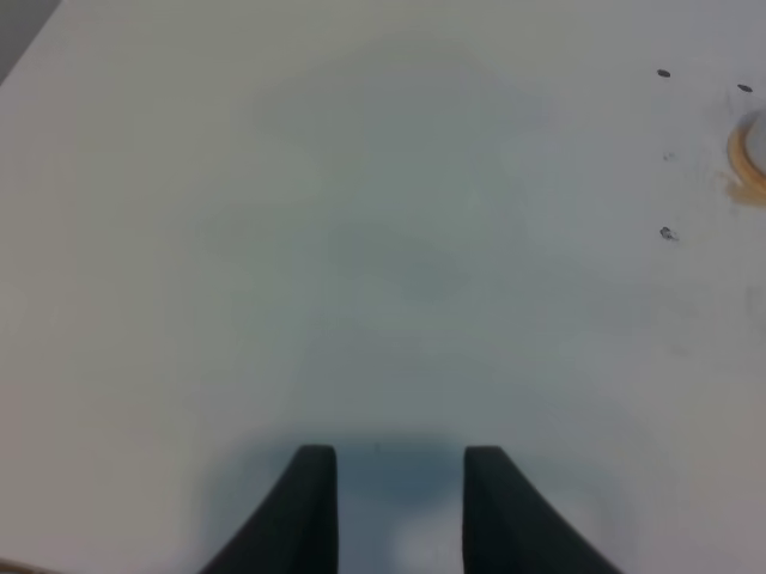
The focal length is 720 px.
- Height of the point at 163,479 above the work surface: 0.0 cm
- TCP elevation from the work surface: 20.0 cm
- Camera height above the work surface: 32.0 cm
